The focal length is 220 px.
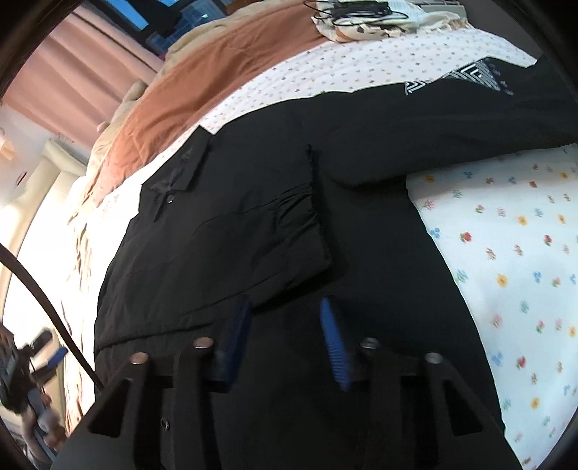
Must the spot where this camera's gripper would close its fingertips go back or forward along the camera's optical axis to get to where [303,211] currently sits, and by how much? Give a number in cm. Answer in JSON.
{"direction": "forward", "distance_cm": 3.2}

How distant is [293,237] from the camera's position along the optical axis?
156 millimetres

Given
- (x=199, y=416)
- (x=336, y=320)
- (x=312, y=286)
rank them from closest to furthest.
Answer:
(x=199, y=416) < (x=336, y=320) < (x=312, y=286)

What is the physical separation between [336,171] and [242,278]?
10.5 centimetres

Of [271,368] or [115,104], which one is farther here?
[115,104]

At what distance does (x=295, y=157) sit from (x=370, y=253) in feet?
0.37

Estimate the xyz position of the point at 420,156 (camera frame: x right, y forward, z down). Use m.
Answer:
(0.086, 0.116, -0.054)

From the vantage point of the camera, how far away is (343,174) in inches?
6.08

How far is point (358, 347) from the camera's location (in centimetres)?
7.5

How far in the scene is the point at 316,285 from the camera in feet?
0.45

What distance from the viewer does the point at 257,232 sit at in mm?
173

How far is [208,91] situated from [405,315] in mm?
644

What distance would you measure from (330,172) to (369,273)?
0.08 metres

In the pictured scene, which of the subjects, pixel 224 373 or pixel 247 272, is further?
pixel 247 272

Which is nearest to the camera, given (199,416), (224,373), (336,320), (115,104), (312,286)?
(199,416)

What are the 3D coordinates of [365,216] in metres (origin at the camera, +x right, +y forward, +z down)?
(0.054, 0.143, -0.018)

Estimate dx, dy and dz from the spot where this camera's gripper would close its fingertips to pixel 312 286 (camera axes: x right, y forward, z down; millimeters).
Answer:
(17, 9, -10)

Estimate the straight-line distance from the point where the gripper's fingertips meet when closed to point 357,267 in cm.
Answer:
4.8

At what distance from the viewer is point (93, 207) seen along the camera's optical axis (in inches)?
24.61

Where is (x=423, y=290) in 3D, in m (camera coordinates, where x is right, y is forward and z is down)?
(0.076, 0.105, 0.026)

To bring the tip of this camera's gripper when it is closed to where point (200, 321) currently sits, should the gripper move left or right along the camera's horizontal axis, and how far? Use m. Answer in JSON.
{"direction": "left", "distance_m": 0.066}

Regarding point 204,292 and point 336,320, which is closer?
point 336,320

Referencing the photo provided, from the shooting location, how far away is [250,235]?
0.17m

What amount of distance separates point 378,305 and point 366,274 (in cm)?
2.0

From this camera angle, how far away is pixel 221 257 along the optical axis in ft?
0.58

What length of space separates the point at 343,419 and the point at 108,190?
85.1cm

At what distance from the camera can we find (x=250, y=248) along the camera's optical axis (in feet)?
0.55
